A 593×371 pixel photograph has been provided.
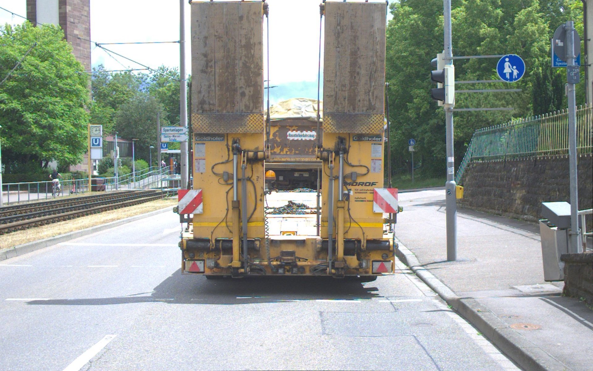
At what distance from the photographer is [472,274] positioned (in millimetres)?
14566

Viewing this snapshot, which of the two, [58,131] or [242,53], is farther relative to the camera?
[58,131]

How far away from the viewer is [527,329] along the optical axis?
926 centimetres

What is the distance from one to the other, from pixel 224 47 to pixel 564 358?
18.3 ft

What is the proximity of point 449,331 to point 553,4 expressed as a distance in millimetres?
49927

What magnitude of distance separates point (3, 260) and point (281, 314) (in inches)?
283

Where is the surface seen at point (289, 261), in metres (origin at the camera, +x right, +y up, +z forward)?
(-0.05, -0.92, 12.26)

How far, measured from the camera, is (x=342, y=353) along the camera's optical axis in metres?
8.80

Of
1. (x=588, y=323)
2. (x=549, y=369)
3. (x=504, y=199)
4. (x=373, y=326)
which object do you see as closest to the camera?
(x=549, y=369)

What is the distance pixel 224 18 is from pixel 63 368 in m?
5.05

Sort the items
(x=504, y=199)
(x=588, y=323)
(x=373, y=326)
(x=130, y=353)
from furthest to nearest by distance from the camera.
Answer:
(x=504, y=199) → (x=373, y=326) → (x=588, y=323) → (x=130, y=353)

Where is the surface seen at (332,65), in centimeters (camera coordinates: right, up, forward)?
(43, 129, 1187)

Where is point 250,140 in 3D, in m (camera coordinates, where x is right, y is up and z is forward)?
(-0.50, 0.47, 12.07)

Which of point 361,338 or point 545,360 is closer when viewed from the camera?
point 545,360

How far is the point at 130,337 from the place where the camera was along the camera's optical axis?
31.3ft

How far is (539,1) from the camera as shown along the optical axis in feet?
185

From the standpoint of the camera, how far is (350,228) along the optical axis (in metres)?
11.8

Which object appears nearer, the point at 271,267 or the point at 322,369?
the point at 322,369

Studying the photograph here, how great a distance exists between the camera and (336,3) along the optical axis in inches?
469

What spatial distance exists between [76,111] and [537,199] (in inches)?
2000

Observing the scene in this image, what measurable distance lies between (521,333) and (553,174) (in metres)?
14.4

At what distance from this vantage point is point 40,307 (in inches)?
457

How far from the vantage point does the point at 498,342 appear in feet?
30.3
